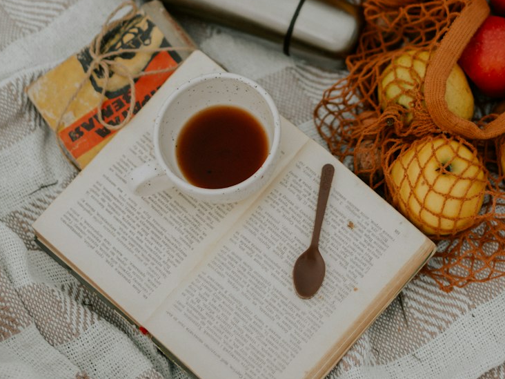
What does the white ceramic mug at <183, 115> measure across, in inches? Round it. Approx. 4 in
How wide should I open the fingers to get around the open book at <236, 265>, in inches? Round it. Approx. 10 in
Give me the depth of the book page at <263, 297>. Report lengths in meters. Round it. Approx. 0.75 m
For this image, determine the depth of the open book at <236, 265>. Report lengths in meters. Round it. Approx. 0.76 m
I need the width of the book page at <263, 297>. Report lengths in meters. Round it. Approx. 0.12 m
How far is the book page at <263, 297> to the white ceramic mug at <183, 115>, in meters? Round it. Approx. 0.15 m
